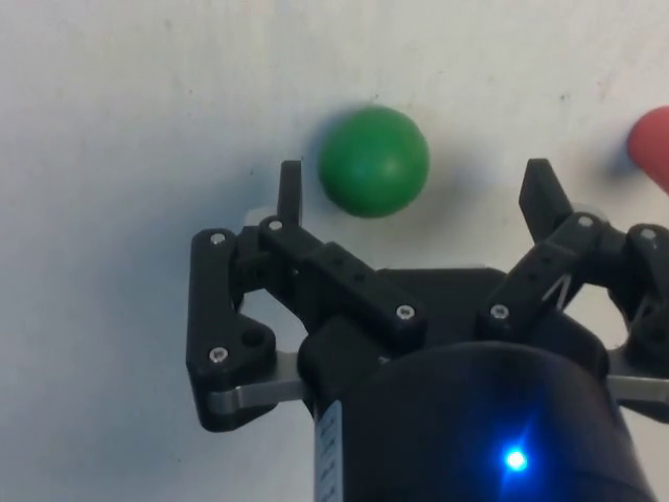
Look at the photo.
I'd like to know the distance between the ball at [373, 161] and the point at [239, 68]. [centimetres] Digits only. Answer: 6.6
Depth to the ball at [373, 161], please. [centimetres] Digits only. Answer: 23.5
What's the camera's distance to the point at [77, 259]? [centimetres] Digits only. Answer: 29.5
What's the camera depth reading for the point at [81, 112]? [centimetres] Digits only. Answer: 25.4
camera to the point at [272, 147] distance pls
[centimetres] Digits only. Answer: 27.0
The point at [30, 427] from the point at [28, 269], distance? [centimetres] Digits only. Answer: 11.2
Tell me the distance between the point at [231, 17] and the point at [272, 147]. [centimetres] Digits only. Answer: 5.4
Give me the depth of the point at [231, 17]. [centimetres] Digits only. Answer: 23.8
